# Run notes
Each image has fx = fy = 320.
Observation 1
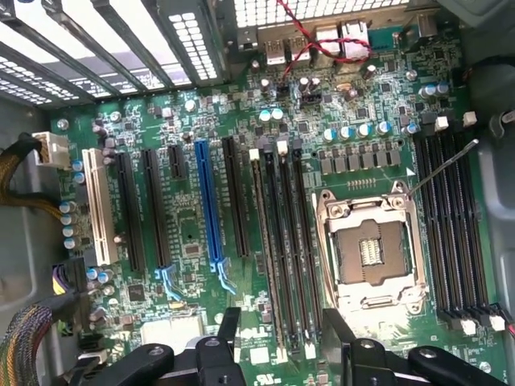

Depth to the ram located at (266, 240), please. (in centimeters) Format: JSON {"result_cm": 23.8}
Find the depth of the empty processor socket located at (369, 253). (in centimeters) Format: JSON {"result_cm": 23.9}
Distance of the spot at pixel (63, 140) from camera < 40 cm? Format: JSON {"result": true}
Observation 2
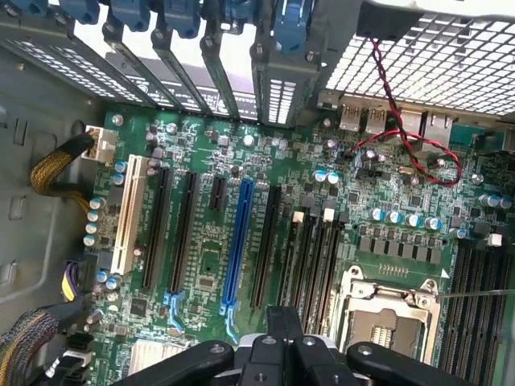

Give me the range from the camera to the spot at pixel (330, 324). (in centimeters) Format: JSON {"result_cm": 23.2}
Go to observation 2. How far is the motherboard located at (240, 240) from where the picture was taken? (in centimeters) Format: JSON {"result_cm": 22.7}
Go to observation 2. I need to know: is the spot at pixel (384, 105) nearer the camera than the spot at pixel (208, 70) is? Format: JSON {"result": false}
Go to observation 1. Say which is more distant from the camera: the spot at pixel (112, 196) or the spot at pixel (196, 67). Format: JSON {"result": "spot at pixel (112, 196)"}
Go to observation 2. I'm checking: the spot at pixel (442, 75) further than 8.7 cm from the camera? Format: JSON {"result": true}
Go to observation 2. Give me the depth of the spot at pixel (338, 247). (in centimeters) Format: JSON {"result_cm": 23.3}
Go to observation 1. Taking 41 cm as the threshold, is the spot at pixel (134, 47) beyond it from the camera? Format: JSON {"result": false}
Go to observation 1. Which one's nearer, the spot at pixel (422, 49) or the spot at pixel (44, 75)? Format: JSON {"result": "spot at pixel (44, 75)"}
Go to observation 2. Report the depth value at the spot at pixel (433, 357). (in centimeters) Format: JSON {"result_cm": 23.2}
